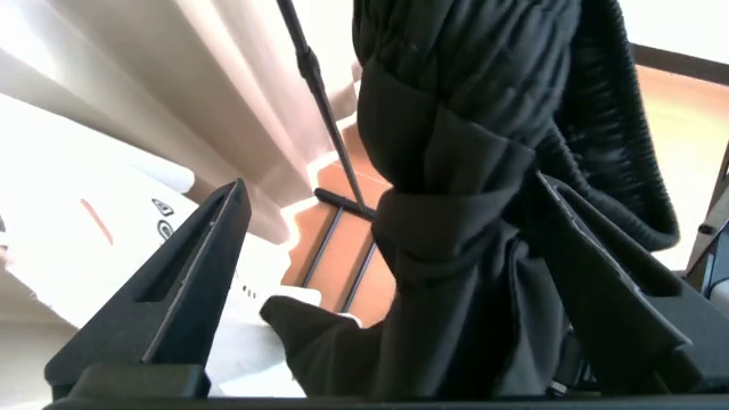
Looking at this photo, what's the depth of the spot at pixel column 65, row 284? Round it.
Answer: 0.24 m
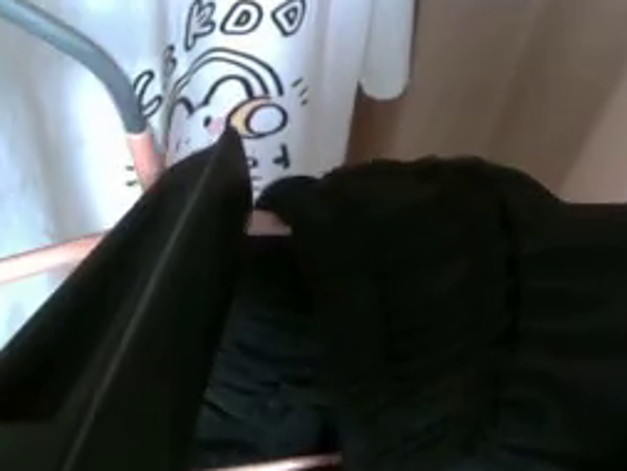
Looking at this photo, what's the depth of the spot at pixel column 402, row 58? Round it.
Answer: 0.76 m
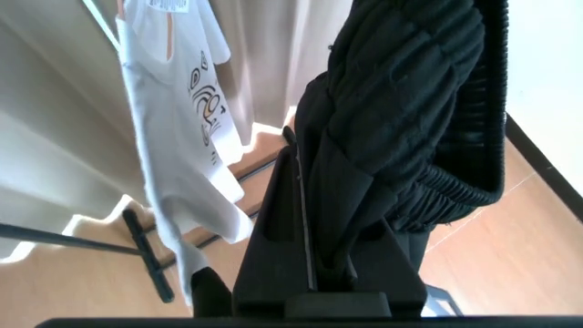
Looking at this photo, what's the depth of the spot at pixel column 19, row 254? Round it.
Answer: 1.10 m
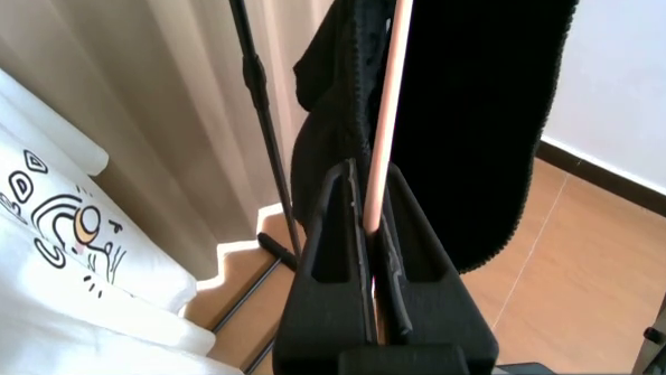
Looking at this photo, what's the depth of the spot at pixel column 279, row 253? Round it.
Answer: 1.22 m
